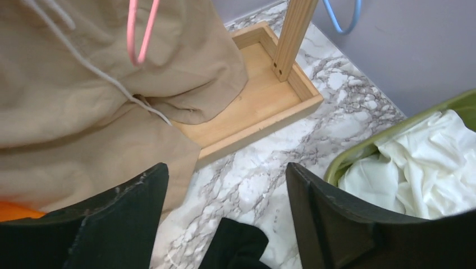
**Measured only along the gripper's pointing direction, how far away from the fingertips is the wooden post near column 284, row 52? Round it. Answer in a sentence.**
Along the tool axis, the wooden post near column 284, row 52 sits beyond the tool tip by 14 in.

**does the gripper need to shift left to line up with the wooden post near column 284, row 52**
Nope.

